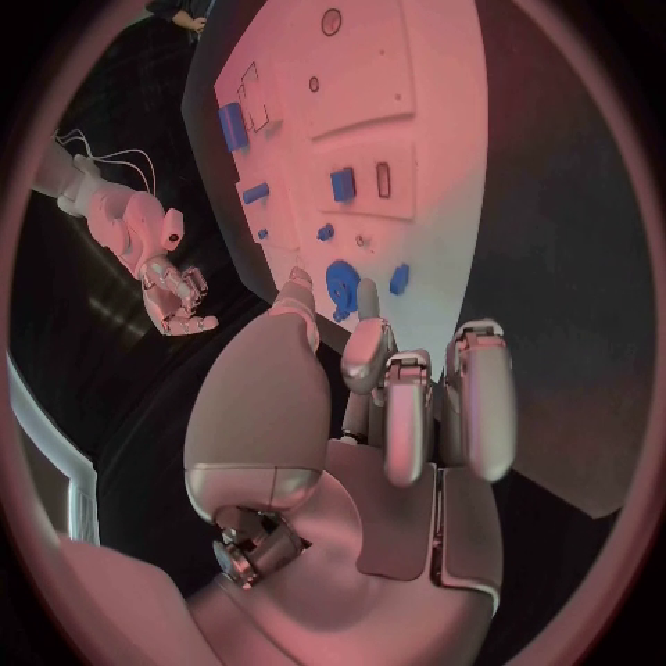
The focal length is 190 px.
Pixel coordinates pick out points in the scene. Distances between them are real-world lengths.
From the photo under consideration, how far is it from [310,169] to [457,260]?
16.6 centimetres

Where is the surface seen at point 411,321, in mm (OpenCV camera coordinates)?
(85, -11, 204)

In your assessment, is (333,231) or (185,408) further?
(185,408)

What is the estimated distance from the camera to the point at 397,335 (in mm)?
231

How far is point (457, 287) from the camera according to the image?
147 mm

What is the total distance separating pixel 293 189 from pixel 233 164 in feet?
0.636

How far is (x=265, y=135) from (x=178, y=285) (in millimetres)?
205

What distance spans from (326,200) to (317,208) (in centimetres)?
2.1

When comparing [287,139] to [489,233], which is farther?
[287,139]

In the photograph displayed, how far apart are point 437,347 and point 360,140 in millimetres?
183

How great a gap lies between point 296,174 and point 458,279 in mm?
204

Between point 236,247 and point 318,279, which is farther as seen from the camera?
point 236,247

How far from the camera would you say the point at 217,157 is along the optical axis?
31.2 cm

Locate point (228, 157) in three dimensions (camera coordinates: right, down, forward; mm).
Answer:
(-216, -284, 284)

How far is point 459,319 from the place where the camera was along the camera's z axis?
15.8cm

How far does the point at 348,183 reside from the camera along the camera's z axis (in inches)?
5.92

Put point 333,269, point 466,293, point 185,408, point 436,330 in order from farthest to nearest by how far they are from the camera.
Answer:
point 185,408 → point 333,269 → point 436,330 → point 466,293

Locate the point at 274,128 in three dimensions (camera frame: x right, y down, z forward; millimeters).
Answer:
(-77, -206, 178)

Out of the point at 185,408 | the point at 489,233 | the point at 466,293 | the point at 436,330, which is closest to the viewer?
the point at 489,233

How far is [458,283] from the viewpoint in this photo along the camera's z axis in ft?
0.472

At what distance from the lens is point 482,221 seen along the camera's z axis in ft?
0.345

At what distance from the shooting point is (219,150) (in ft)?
0.956

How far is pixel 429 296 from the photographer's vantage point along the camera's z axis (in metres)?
0.172
